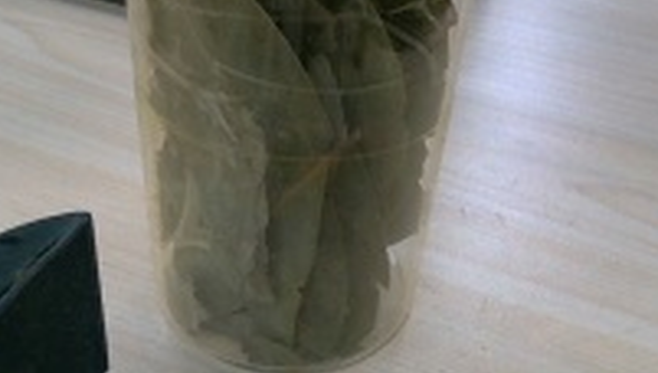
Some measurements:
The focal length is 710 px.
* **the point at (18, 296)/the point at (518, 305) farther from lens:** point at (518, 305)
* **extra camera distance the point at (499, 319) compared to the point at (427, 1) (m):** 0.057
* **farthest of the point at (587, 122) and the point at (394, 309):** point at (587, 122)
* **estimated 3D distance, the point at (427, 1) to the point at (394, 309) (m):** 0.075
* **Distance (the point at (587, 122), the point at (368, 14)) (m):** 0.171
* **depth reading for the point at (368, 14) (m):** 0.117
